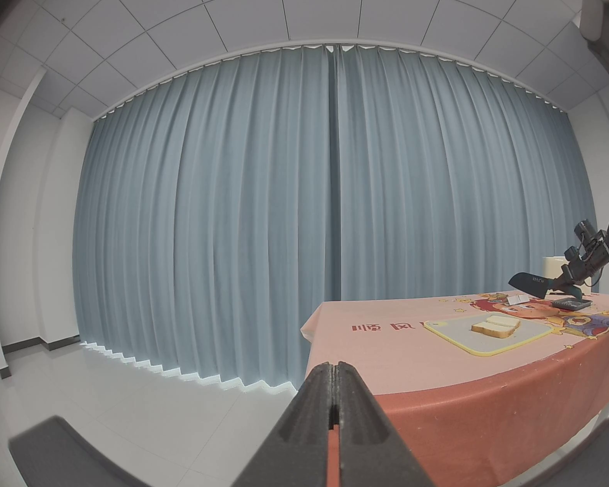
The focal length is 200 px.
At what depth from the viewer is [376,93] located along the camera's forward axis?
133.4 centimetres

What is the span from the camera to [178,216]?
1437 millimetres

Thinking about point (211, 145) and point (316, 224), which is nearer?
point (316, 224)

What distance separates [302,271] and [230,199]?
73.1 cm

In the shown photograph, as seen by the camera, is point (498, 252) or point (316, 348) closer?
point (316, 348)

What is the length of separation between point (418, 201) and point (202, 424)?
1952 mm

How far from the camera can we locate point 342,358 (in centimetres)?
28.0

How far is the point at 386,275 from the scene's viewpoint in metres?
1.224

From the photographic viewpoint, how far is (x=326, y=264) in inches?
48.22

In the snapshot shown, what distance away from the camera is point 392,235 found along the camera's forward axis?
1.244 meters

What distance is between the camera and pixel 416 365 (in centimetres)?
23.0

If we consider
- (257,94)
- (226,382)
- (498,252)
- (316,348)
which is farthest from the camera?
(257,94)

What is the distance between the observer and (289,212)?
51.48 inches

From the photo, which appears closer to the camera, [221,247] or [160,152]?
[221,247]

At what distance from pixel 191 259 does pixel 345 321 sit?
4.301 feet

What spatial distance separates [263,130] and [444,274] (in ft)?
5.367

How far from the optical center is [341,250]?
3.934 feet

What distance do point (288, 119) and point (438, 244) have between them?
138.8 cm

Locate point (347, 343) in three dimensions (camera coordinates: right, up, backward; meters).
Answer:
(0.077, -0.186, -0.340)

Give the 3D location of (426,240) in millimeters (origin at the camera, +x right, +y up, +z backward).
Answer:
(802, 34, -1189)

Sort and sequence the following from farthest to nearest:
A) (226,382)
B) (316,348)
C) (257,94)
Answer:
(257,94), (226,382), (316,348)

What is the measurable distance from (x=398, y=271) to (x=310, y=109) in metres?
1.331

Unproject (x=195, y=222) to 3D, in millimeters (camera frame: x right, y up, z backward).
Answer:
(-804, 162, -1415)
